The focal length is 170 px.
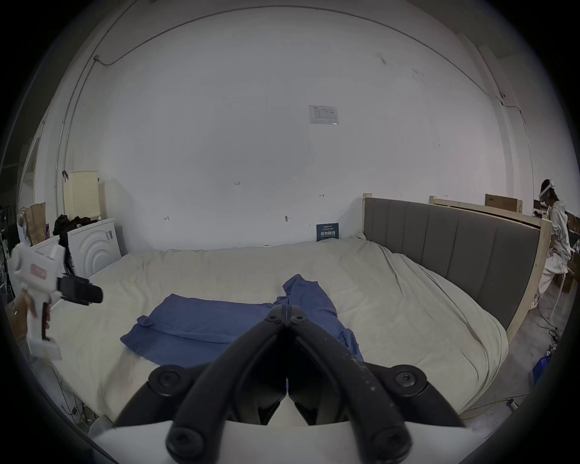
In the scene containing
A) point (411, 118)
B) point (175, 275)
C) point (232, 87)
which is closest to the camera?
point (175, 275)

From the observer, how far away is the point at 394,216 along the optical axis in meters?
0.810

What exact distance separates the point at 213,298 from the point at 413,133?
1.943 m

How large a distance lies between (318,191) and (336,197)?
141mm

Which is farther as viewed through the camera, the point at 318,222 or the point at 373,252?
the point at 318,222

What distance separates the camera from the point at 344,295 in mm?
555

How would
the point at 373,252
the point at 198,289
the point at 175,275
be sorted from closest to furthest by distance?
the point at 198,289 < the point at 175,275 < the point at 373,252

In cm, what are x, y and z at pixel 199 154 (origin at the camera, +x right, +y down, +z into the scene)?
(-67.9, -58.9, 109.0)

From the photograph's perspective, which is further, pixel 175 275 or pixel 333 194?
pixel 333 194

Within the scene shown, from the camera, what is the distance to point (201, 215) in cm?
118.9

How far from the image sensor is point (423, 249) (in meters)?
0.592

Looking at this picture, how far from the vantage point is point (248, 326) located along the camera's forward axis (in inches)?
16.96

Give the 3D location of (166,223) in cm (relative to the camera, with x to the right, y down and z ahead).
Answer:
(-101.8, -7.3, 117.4)

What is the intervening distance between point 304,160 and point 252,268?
83.2cm

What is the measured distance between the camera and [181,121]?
39.59 inches

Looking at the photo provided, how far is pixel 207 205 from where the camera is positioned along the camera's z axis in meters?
1.180

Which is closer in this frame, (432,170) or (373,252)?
(373,252)

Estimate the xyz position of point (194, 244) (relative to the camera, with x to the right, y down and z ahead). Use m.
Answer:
(-0.764, 0.095, 1.228)

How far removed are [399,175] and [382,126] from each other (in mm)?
451

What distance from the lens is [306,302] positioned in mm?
492

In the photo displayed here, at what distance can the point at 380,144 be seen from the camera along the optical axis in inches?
46.18

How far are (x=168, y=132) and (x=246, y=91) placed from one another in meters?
0.710

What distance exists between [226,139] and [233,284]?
1.016 meters
